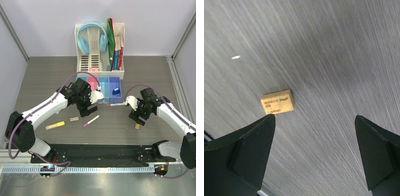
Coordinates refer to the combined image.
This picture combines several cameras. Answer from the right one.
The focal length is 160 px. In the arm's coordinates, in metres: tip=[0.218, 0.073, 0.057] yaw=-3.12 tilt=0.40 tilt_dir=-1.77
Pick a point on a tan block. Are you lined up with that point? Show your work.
Tan block: pixel (278, 102)
Where the gripper would land: (311, 95)
Offset right in the image ≈ -0.038 m
Offset up in the image ≈ -0.002 m
Image right, in the arm's axes = (cos(yaw), sin(yaw)) = (cos(-3.12), sin(-3.12)) = (-1.000, -0.022)
Image up, in the arm's axes = (-sin(yaw), cos(yaw)) = (0.022, -1.000)
Move = offset right × image right + offset up × image up = -0.038 × (-1.000, -0.022) + (-0.002) × (0.022, -1.000) = (0.038, 0.003) m
New position = tip + move = (0.218, 0.073) + (0.038, 0.003) = (0.256, 0.076) m
Distance to move = √(0.038² + 0.003²) = 0.038 m
Lined up (within 0.02 m)? 0.038 ≥ 0.02, so no
